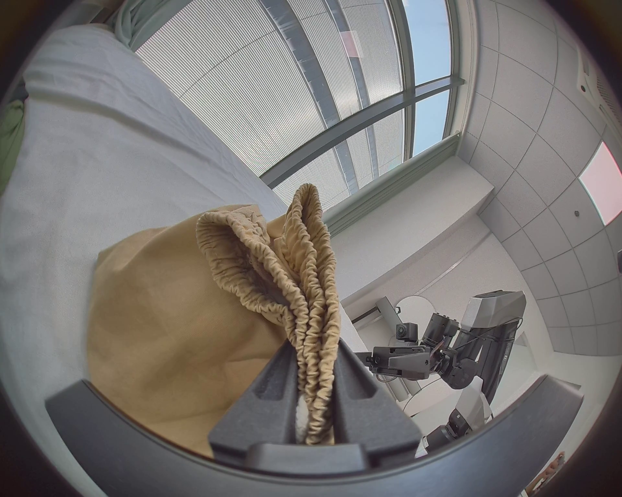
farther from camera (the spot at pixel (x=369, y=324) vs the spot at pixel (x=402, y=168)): The spot at pixel (x=369, y=324).
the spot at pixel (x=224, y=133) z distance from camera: 0.90 m.
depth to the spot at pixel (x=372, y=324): 2.34 m.
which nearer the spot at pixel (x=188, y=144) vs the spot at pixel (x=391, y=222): The spot at pixel (x=188, y=144).
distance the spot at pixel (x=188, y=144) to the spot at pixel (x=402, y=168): 2.08 m.
